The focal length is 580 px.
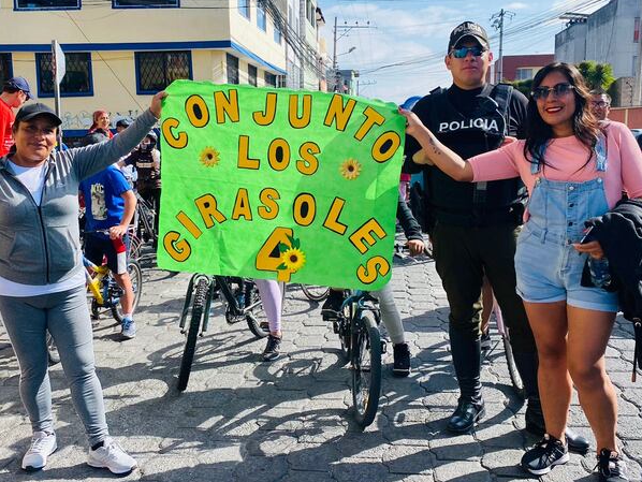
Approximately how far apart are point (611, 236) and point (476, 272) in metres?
1.00

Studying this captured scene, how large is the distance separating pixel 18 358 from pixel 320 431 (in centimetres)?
181

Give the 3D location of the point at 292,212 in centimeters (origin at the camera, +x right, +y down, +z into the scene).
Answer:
(-18, -19, 372)

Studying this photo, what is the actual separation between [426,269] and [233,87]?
5106 millimetres

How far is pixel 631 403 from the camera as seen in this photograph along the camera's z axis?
3.95m

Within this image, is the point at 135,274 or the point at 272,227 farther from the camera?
the point at 135,274

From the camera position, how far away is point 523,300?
10.0 feet

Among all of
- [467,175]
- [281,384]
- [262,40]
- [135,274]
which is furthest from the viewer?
[262,40]

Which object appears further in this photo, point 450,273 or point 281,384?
point 281,384

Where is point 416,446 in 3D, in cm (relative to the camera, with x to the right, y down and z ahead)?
(55, 120, 348)

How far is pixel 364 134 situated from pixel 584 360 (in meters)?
1.76

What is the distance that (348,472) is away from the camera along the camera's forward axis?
3218 mm

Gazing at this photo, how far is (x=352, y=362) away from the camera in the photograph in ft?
13.0

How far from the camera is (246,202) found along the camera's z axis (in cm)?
373

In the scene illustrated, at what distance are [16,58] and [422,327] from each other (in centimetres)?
2162

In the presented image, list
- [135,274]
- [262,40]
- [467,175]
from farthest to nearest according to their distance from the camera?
[262,40]
[135,274]
[467,175]

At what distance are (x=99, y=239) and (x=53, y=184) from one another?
2.33 metres

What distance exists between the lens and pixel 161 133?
369 centimetres

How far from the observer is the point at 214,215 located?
12.3 feet

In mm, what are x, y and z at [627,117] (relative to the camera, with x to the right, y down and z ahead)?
(13103, -5296, 24927)

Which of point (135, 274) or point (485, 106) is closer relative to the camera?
point (485, 106)

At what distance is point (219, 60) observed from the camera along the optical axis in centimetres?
2216

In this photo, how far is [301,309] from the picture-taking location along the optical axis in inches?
249
